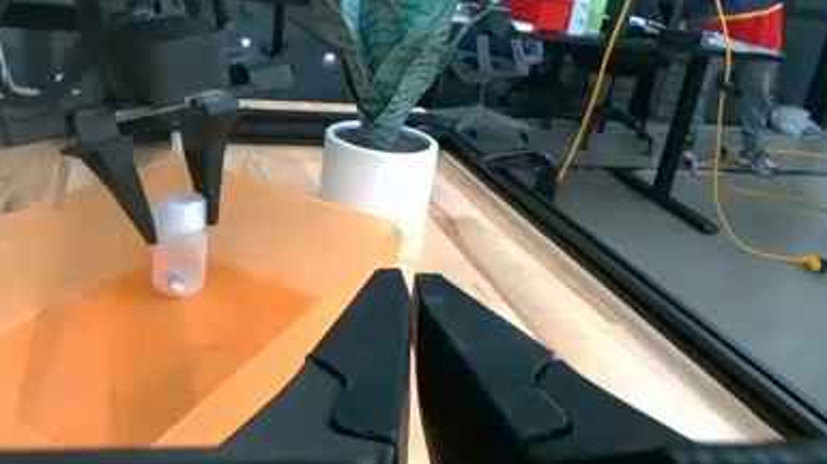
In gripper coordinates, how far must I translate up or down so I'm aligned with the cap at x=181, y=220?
Down 4.7 in.
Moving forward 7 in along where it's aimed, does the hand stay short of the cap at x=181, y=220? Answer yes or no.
Yes.
